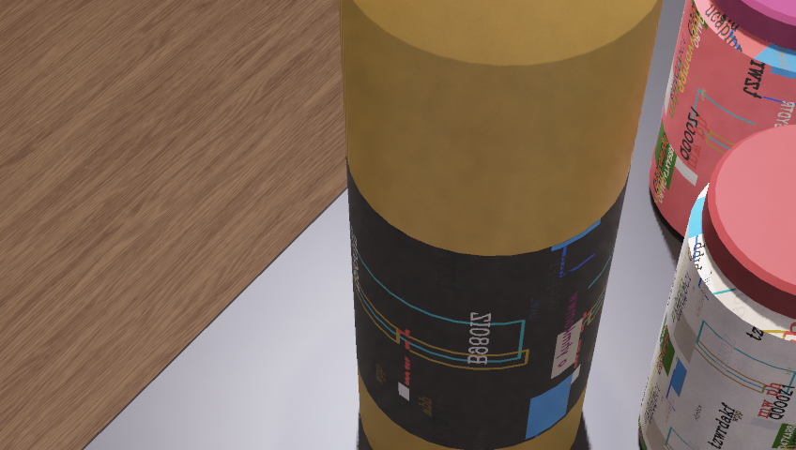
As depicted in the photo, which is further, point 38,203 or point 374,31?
point 38,203

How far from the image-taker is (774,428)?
44.8cm

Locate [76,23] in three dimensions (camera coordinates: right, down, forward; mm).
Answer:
(-457, -286, 1931)

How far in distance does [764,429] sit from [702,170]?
13.4 cm

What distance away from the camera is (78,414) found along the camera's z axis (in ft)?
5.036

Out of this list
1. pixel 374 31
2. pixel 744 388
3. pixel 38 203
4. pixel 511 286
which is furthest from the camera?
pixel 38 203

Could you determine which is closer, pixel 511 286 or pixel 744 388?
pixel 511 286

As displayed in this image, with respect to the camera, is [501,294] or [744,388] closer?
[501,294]

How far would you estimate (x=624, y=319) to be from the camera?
0.566m

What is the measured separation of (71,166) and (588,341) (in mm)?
1396

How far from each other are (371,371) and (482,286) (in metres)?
0.092

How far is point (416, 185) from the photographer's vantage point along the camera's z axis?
377mm

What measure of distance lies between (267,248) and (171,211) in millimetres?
139

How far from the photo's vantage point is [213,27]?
1.925 metres

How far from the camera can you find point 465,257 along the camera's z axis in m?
0.394

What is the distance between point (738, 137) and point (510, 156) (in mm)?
195

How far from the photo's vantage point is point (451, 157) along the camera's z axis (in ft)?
1.187

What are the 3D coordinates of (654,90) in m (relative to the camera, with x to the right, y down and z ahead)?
(0.122, -0.064, 0.647)

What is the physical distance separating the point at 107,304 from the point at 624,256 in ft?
3.732

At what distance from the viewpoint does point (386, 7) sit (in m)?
0.338

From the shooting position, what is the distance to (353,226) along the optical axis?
43.2 centimetres

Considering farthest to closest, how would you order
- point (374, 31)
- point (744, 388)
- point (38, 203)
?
point (38, 203) > point (744, 388) > point (374, 31)

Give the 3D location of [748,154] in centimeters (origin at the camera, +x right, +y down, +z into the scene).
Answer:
(11.1, -2.2, 42.9)
